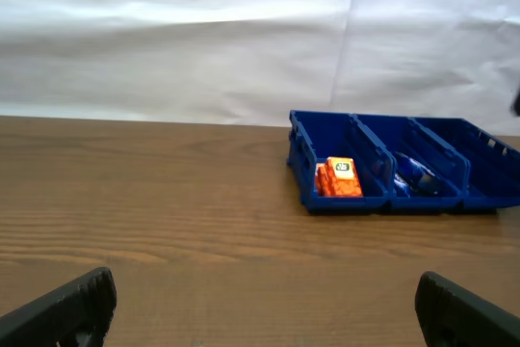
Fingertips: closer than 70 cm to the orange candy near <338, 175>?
yes

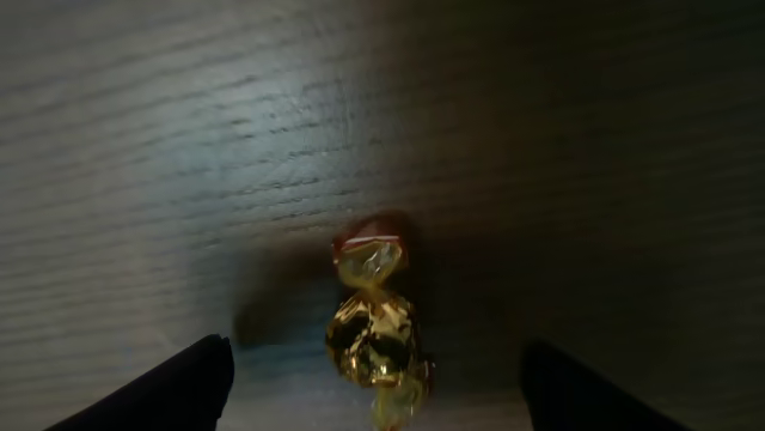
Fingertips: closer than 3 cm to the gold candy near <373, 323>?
yes

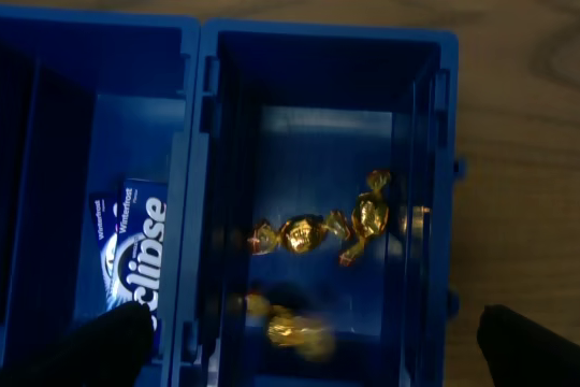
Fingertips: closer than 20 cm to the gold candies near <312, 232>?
yes

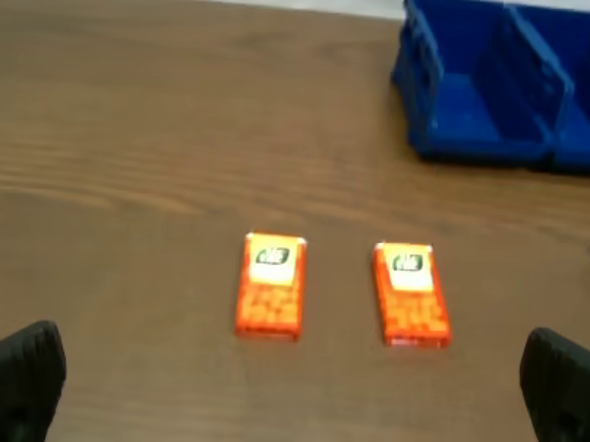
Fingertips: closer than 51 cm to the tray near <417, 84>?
yes

